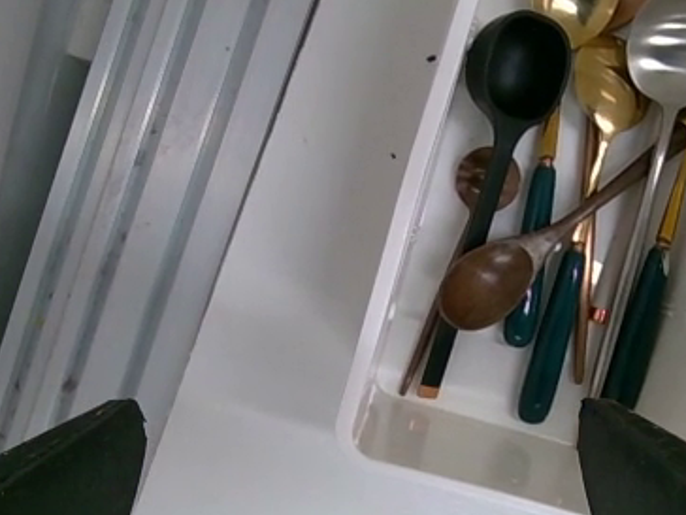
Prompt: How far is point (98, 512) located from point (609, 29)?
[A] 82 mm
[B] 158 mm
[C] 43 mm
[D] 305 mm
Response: D

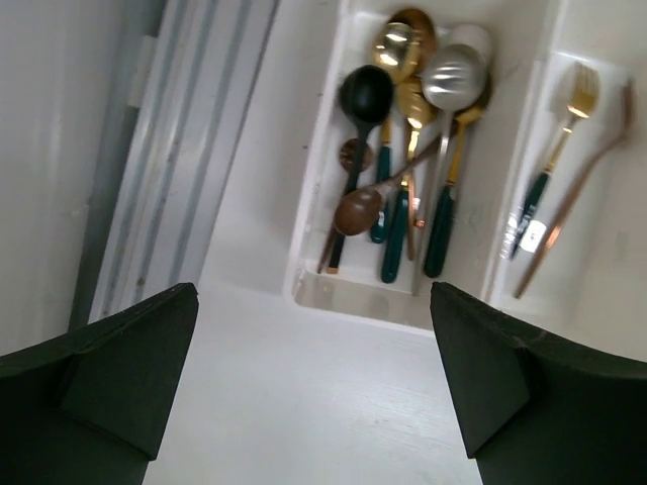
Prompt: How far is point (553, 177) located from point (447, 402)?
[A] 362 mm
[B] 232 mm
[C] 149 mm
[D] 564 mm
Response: B

